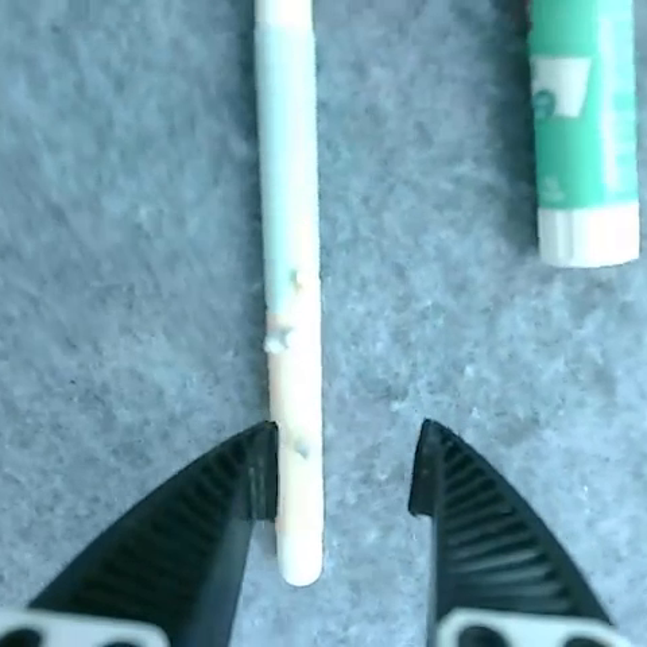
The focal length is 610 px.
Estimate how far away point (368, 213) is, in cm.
14.0
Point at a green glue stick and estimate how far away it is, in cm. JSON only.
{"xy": [580, 121], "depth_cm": 12.1}
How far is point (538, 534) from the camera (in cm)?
9.3
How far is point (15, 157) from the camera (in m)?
0.13
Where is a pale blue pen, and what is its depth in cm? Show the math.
Position in the image: (290, 268)
Edges: (264, 293), (319, 292)
Span in the image = sqrt((319 - 264)^2 + (293 - 292)^2) = 55 px
Actual span ≈ 1.3 cm
Distance = focal length * actual span / span in the image = 610 * 1.3 / 55 = 14.4 cm
